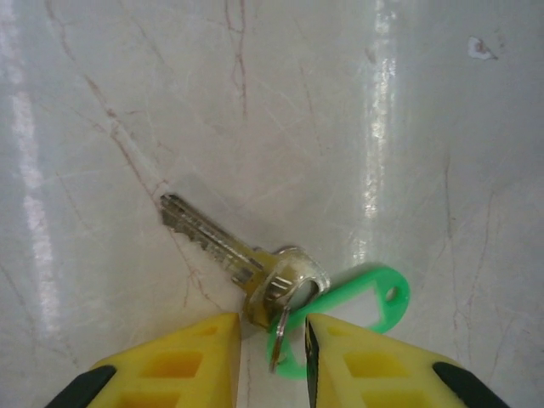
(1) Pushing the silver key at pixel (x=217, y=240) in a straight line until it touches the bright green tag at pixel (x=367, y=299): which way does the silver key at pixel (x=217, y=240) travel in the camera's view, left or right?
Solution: right
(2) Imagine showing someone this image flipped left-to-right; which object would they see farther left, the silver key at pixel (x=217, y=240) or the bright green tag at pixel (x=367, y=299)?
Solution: the bright green tag
